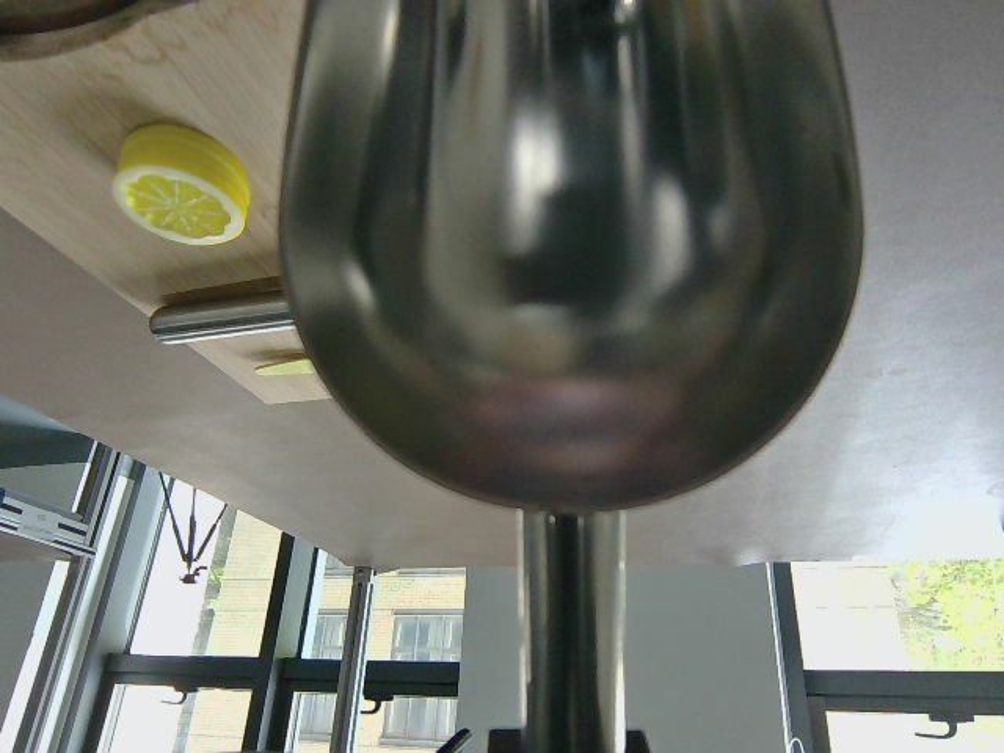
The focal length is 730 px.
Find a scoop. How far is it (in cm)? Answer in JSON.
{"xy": [570, 231], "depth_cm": 8.6}
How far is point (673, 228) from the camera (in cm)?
9.0
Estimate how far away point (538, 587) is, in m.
0.10
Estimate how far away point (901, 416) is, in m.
0.60
